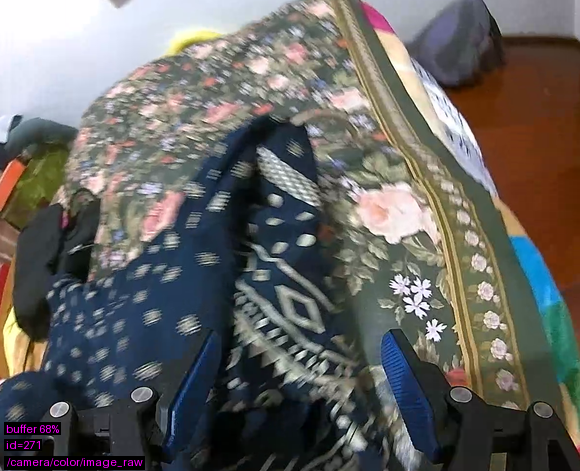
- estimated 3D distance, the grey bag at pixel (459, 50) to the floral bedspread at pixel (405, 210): 116 cm.
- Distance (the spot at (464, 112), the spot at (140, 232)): 114 cm.
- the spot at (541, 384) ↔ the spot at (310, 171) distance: 19 cm.
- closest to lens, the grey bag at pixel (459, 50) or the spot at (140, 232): The spot at (140, 232).
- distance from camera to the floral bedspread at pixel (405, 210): 19 cm.
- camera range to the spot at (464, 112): 93 cm.
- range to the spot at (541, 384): 11 cm.
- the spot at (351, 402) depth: 12 cm.
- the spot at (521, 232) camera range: 18 cm.
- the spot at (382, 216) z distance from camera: 19 cm.
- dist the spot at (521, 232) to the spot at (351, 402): 19 cm.
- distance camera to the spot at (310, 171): 19 cm.
